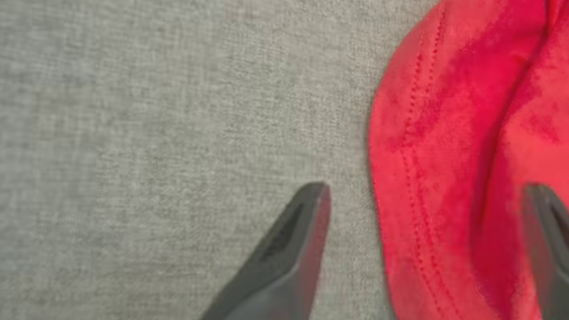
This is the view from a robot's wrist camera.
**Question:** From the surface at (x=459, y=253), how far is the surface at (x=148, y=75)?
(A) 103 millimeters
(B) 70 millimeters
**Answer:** A

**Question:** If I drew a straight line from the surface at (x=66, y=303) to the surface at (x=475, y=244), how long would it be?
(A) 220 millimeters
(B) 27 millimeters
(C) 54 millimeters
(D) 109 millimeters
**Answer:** D

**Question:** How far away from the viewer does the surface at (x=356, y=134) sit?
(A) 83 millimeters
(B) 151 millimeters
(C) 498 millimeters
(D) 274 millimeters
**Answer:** B

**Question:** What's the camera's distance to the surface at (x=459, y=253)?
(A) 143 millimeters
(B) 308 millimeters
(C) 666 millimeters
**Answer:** A

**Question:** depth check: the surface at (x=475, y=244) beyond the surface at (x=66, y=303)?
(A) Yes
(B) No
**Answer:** A

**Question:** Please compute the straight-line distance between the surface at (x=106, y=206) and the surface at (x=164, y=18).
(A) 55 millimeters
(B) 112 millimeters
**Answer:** A

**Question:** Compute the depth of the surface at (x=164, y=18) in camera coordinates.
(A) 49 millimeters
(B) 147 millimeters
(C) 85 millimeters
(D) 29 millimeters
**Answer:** B

